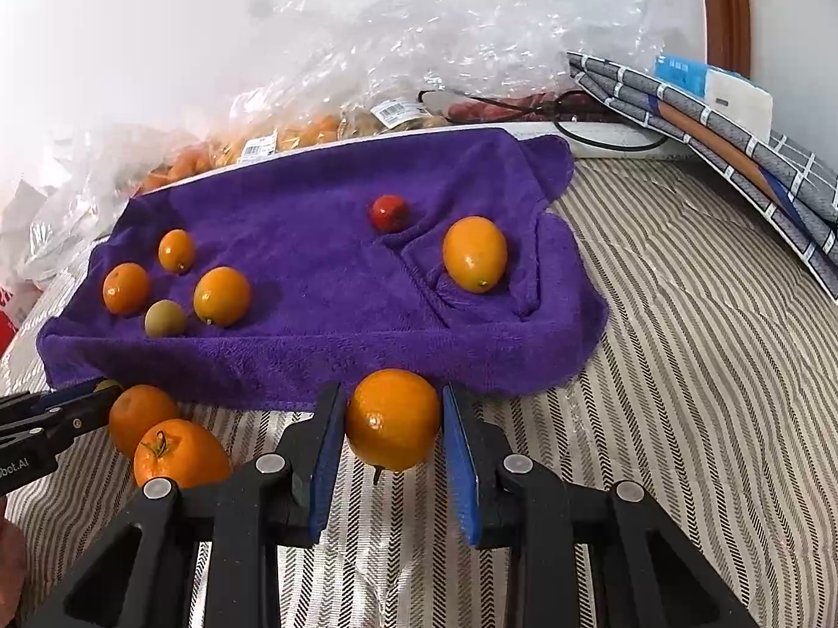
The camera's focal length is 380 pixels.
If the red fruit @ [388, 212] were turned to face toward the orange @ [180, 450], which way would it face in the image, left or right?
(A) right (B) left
B
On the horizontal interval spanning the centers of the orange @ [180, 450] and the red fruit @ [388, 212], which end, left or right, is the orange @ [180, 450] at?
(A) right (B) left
B
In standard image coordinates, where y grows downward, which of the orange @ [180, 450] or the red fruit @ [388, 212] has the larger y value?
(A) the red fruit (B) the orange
B
